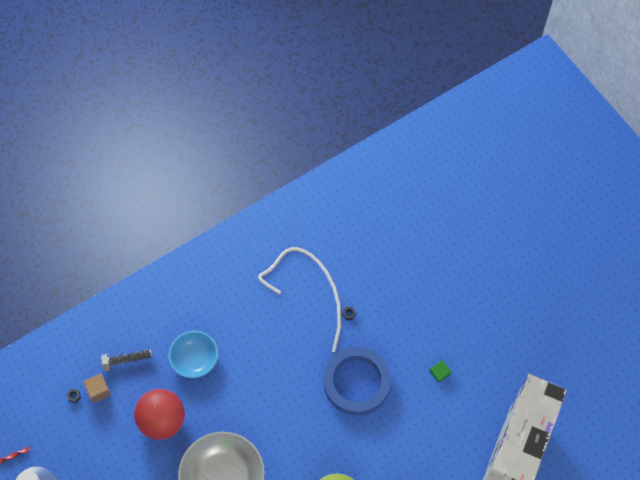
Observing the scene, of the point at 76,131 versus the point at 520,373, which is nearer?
the point at 520,373

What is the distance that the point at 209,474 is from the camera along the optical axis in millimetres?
1725

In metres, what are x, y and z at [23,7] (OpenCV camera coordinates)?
(-0.752, -0.590, 2.849)

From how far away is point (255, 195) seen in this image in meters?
2.625

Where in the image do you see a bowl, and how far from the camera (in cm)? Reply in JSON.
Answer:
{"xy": [193, 354], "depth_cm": 180.5}

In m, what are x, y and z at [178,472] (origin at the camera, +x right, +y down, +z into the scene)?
(-0.214, 0.351, 1.698)

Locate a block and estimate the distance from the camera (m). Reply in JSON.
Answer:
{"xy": [440, 371], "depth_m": 1.781}

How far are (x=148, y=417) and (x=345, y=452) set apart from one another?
308 mm

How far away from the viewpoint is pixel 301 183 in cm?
193.6

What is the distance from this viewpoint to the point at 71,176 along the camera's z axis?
2648mm

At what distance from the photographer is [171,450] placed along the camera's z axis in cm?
174.5

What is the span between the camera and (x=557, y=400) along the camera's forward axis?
1.582 meters

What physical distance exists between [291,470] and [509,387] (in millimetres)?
369

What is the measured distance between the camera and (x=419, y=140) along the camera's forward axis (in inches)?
77.58

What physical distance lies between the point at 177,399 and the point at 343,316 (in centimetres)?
30.4

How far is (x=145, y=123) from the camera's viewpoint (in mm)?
2707

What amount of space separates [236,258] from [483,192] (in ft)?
1.436

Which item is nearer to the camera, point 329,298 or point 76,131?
point 329,298
